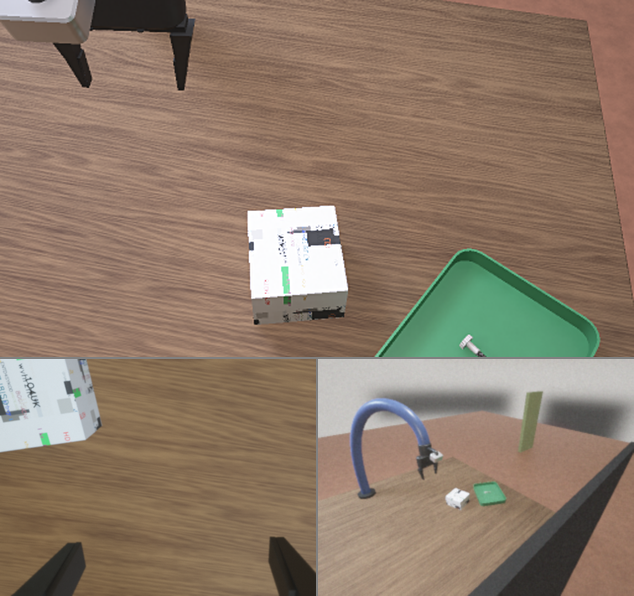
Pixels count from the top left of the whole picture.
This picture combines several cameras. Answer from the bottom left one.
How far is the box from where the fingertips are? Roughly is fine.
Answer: 0.19 m
